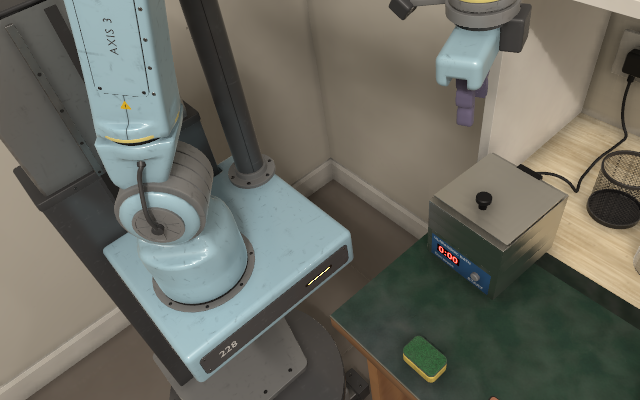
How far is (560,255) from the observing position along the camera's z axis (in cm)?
80.0

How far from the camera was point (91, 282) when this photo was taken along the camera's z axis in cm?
152.7

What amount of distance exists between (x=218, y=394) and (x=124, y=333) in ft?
2.01

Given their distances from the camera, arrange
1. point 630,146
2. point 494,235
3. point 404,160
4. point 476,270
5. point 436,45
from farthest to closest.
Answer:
point 404,160 → point 436,45 → point 630,146 → point 476,270 → point 494,235

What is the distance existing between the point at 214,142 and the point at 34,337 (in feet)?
2.54

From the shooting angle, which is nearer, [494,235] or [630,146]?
[494,235]

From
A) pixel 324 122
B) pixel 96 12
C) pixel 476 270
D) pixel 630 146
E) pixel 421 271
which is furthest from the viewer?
pixel 324 122

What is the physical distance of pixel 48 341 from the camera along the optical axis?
1531mm

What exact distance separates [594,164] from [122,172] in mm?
782

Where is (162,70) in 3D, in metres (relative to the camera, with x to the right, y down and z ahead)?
(-0.166, -0.136, 0.537)

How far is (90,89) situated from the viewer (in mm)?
536

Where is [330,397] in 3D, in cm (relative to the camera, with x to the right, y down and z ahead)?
(2.5, 46.4, 119.9)

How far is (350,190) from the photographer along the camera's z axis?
6.525 feet

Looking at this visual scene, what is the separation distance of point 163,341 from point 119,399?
0.57 meters

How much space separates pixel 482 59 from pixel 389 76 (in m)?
1.00

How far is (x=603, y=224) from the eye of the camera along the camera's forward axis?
0.82m

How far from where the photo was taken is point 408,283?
0.80 m

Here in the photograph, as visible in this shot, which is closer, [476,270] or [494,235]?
[494,235]

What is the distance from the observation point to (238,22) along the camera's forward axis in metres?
1.41

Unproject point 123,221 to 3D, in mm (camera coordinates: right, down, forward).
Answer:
(-252, 28, 655)

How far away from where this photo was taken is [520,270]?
0.77 metres

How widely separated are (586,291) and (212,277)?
1.802ft

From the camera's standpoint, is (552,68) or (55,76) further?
(552,68)
